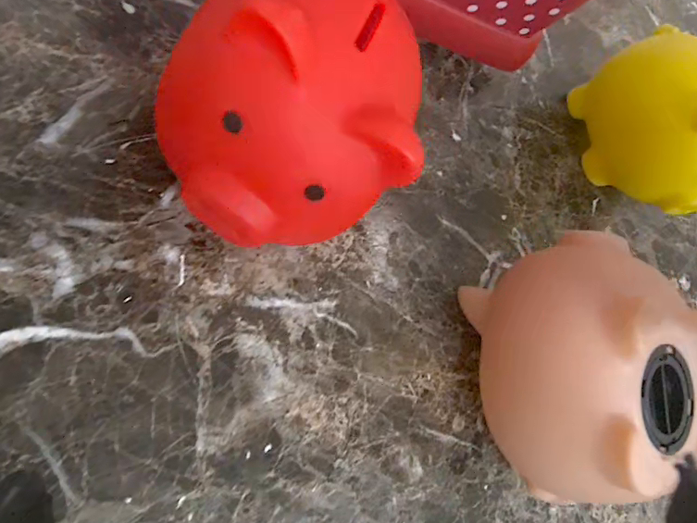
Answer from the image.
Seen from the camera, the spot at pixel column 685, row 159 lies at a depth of 398 millimetres.
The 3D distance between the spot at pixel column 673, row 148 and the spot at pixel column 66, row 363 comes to 368 millimetres.
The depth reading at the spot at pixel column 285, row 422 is 289 millimetres.
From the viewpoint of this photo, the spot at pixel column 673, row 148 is 398 millimetres away.
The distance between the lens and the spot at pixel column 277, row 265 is 301 millimetres.
